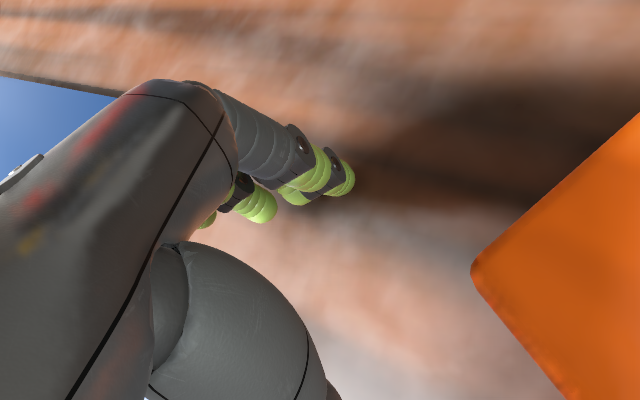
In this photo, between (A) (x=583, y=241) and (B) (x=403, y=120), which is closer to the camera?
(A) (x=583, y=241)

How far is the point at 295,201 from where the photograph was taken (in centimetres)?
22.7

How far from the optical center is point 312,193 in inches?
8.04

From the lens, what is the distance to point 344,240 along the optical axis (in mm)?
224

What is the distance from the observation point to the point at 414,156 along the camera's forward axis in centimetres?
21.9

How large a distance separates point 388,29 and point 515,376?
0.151 m

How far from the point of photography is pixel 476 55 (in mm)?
218

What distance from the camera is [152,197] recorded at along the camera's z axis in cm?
10.2

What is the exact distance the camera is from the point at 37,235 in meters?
0.081

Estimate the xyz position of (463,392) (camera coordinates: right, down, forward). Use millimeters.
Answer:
(44, 59, 177)

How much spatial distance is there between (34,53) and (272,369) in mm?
461

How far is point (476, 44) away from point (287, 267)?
0.373 ft

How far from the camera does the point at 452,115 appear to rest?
0.215 m

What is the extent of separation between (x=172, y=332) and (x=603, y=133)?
0.481 feet

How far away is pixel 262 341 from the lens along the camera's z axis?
10.2cm

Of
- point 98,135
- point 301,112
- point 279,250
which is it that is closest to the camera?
point 98,135

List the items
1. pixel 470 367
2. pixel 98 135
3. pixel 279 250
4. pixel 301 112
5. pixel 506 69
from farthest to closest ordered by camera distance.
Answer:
pixel 301 112, pixel 279 250, pixel 506 69, pixel 470 367, pixel 98 135

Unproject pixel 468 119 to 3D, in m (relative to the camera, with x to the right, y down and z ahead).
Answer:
(0.054, -0.029, 0.211)

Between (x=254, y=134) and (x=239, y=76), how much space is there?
154 millimetres

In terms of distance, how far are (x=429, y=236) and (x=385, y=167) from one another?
0.036 m

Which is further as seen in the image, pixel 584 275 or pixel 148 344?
pixel 584 275

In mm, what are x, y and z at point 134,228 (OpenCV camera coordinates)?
(-30, 5, 94)

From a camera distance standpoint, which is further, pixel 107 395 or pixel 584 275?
pixel 584 275
